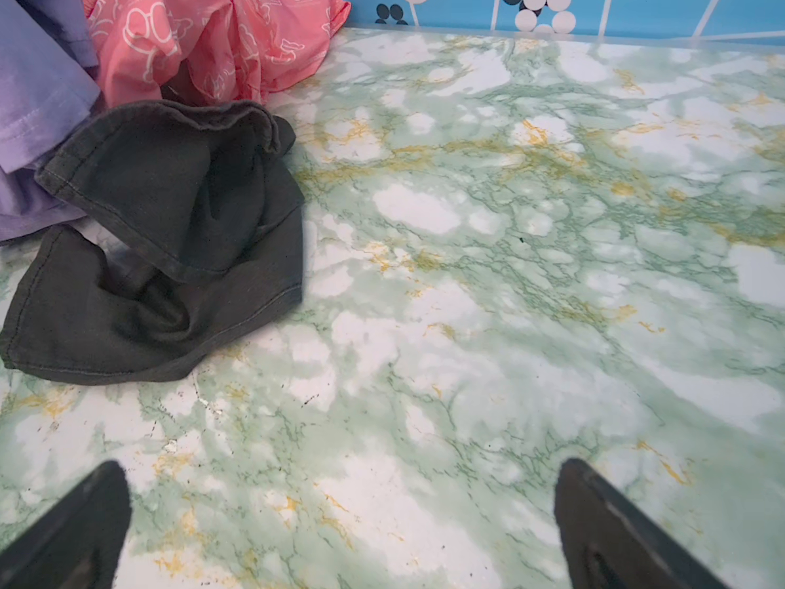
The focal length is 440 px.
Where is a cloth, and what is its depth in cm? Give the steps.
Pixel: (179, 176)
Edge pixels: (150, 101), (150, 380)
Span in pixels = 380 − 101 = 279 px
True span ≈ 20.3 cm
Depth = focal length × true span / span in pixels = 440 × 20.3 / 279 = 32.0 cm
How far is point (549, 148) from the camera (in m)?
0.390
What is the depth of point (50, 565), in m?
0.069
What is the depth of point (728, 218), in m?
0.310
